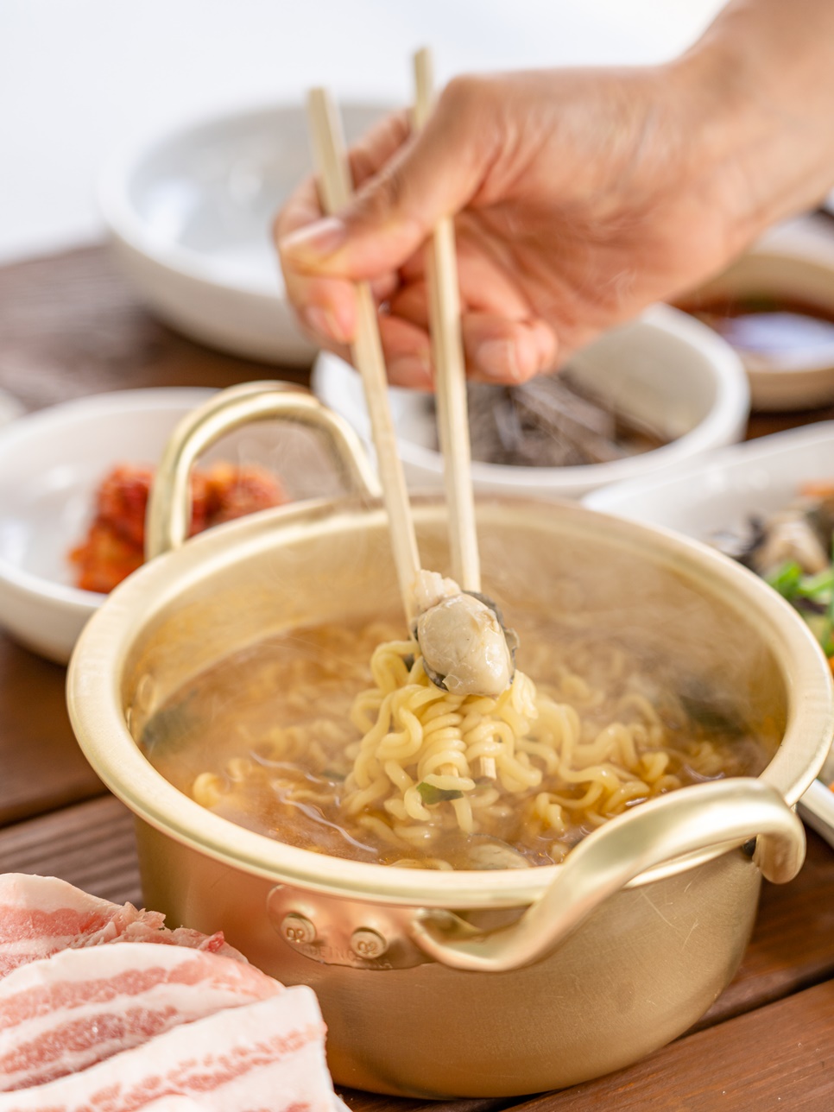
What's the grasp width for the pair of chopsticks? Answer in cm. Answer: 2.6 centimeters
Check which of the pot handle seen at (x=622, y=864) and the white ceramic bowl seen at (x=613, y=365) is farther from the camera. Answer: the white ceramic bowl
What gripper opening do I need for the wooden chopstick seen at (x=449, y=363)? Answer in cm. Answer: 0.7 centimeters
